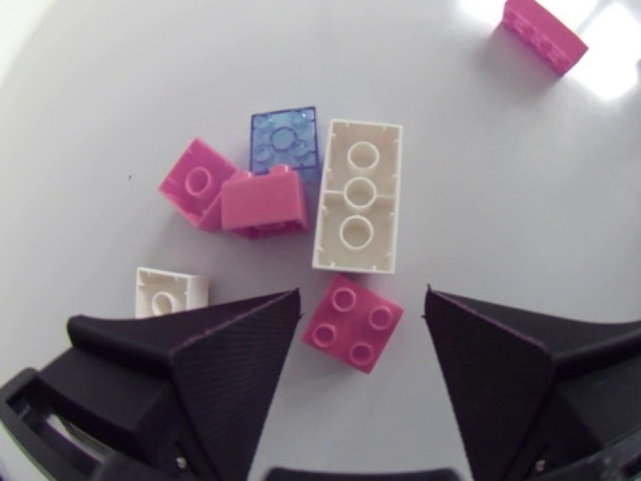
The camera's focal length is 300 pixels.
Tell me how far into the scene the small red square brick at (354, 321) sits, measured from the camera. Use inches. 4.4 inches
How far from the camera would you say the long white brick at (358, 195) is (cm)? 12.4 centimeters
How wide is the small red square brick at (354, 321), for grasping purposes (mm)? 30 millimeters
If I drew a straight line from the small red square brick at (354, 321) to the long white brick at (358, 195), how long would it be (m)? 0.050 meters
